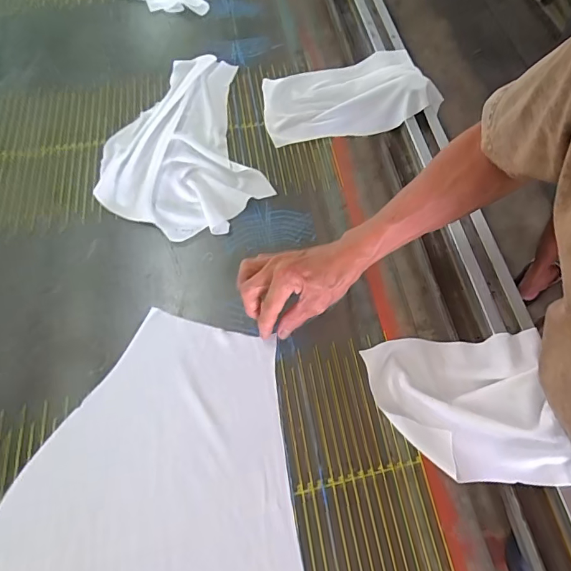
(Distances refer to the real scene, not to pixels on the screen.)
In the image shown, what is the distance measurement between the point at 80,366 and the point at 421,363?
1.218ft

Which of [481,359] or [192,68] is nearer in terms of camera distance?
[481,359]

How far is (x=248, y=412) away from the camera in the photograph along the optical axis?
0.47m

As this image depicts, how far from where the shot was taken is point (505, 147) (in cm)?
34.8

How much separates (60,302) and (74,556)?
25.2cm

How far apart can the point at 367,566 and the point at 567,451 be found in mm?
211

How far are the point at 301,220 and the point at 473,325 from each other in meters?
0.25

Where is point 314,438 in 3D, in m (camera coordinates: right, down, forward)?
(0.033, 0.155, 0.457)

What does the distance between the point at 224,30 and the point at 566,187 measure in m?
0.72

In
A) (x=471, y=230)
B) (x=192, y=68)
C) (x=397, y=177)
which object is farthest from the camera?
(x=192, y=68)

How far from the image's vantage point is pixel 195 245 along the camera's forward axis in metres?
0.56

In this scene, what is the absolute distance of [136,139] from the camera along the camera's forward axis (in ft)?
2.08

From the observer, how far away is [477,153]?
0.40 metres

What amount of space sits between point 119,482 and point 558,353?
429 mm

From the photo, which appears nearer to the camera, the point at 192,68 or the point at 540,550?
the point at 540,550

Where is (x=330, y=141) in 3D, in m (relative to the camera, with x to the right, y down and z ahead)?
(0.070, -0.217, 0.632)

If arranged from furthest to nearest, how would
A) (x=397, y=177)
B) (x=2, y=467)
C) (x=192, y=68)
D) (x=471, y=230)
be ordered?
(x=192, y=68)
(x=397, y=177)
(x=471, y=230)
(x=2, y=467)

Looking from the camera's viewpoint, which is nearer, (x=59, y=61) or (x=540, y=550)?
(x=540, y=550)

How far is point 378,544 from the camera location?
41.2 centimetres

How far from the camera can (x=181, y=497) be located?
0.45 meters

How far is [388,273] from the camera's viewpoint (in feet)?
1.77

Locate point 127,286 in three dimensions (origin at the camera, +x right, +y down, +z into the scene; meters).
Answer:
(-0.181, -0.002, 0.549)

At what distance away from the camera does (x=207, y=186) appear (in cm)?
59.9
